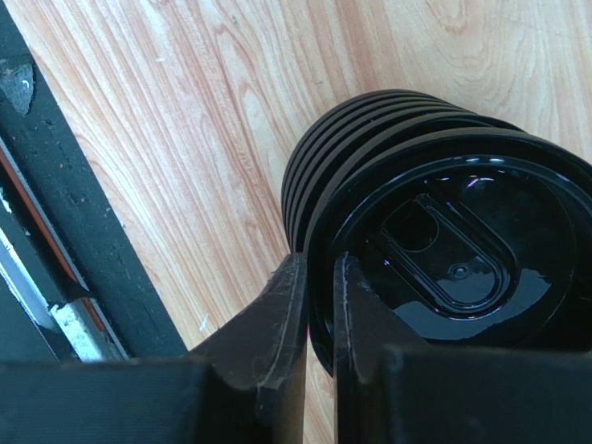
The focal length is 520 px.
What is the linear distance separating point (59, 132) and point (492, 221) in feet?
0.612

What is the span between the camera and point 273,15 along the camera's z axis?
0.205 meters

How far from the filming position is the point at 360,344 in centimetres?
8.3

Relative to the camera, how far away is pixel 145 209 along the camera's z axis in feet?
0.764

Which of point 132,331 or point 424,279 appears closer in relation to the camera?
point 424,279

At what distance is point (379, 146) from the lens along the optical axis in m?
0.146

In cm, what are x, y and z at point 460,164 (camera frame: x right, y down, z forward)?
(4.2, -1.5, 13.1)

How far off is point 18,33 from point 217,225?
115mm

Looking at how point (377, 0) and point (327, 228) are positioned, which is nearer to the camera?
point (327, 228)

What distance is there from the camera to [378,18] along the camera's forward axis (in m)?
0.207

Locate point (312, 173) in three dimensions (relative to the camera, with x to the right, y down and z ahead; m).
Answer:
(0.006, -0.017, 0.174)

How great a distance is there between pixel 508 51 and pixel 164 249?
17.4 cm

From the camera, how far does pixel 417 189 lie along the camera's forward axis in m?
0.139

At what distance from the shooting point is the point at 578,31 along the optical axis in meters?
0.212

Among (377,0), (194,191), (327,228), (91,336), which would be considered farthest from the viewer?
(91,336)

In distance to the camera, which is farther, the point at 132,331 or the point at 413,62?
the point at 132,331

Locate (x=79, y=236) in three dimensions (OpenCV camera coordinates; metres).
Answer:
(-0.099, 0.007, 0.243)

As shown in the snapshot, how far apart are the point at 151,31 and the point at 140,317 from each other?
134mm

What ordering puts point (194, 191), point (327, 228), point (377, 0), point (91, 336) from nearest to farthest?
point (327, 228) < point (377, 0) < point (194, 191) < point (91, 336)

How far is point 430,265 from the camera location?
15.0 centimetres

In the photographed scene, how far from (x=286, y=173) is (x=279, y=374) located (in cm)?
14.7

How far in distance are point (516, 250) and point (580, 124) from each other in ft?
0.379

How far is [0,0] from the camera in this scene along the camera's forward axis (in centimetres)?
21.1
